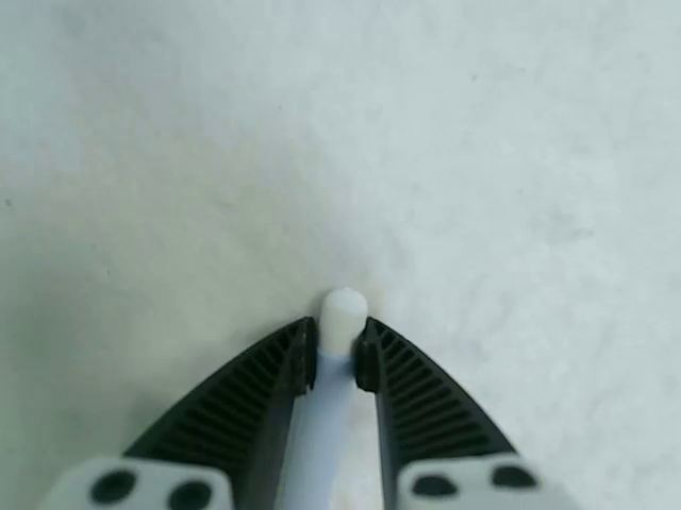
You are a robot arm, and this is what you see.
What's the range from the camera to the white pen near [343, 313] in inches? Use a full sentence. The white pen near [343, 313] appears at a camera distance of 5.3 inches.
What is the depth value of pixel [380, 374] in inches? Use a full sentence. From the lens, pixel [380, 374] is about 4.2 inches away.
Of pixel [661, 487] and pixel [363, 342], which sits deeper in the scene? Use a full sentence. Of pixel [661, 487] and pixel [363, 342], the one farther from the camera is pixel [661, 487].
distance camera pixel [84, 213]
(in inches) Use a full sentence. The range from the camera to pixel [84, 213] is 5.5 inches.
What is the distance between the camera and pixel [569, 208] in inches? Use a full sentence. The camera is separated from pixel [569, 208] by 5.4 inches.
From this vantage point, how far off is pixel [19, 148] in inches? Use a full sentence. In camera coordinates, pixel [19, 148] has a depth of 5.3 inches.
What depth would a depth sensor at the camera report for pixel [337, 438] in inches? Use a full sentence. The z-distance from the camera to pixel [337, 438] is 5.6 inches.
